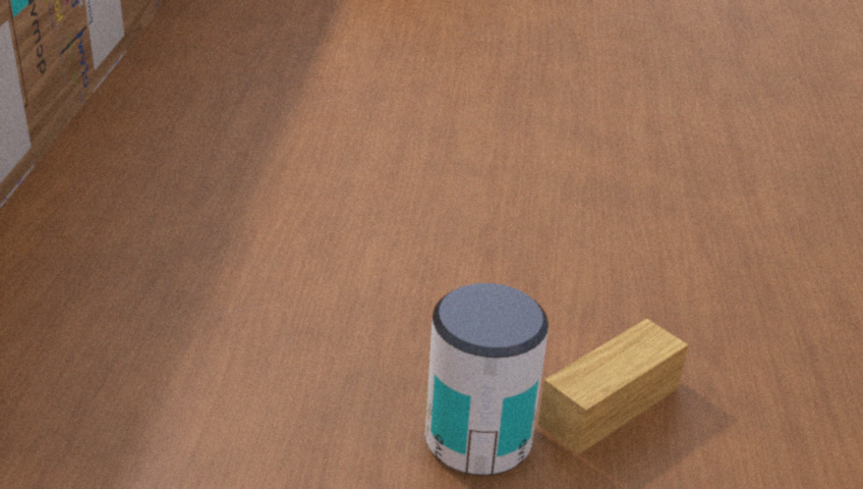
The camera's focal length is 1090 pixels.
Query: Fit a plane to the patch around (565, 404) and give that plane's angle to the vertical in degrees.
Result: 0
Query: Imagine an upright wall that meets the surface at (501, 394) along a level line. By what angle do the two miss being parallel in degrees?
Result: 0
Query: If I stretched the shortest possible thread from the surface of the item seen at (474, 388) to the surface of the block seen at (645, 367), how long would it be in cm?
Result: 0.9
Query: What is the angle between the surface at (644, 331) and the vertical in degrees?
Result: 90
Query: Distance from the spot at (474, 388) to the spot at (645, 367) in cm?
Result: 14.8
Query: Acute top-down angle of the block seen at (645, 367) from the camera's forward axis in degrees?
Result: 47
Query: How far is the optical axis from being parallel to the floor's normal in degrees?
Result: 56
